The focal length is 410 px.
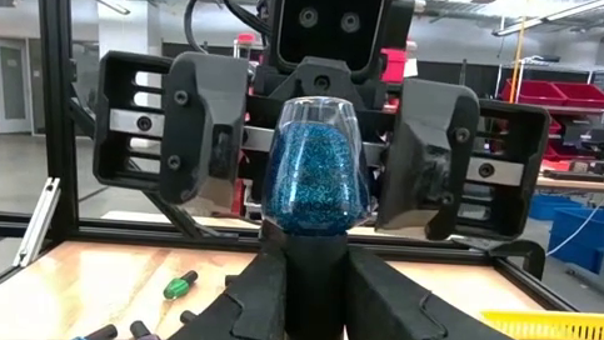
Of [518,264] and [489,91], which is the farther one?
[489,91]

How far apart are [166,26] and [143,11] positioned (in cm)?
33.2

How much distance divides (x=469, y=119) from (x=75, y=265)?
57.4cm

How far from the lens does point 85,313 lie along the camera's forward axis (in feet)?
1.42

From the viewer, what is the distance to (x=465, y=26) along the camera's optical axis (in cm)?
502.4

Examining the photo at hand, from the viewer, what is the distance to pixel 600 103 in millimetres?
4294

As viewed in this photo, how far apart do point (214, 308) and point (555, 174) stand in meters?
2.74

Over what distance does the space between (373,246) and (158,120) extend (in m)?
0.58

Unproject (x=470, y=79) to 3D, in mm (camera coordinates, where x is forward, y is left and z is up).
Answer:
(5066, -2023, 1086)

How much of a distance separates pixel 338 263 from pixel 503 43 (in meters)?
5.73

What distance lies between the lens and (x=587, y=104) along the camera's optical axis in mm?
4310

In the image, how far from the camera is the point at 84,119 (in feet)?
2.00

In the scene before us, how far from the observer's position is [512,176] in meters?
0.17

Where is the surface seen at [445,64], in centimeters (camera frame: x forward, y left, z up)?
(503.7, -171.5, 126.3)

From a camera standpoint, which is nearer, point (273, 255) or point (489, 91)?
point (273, 255)

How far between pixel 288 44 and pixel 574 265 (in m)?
3.50

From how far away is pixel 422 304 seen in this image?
70 millimetres

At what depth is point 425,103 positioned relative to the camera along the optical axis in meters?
0.15

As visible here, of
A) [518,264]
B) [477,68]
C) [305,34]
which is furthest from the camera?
[477,68]

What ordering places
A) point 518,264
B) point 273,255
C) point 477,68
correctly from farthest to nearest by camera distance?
point 477,68
point 518,264
point 273,255

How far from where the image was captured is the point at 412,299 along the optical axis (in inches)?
2.84

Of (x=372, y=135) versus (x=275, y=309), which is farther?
(x=372, y=135)

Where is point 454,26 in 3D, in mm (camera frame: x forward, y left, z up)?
(5015, -1804, 1699)
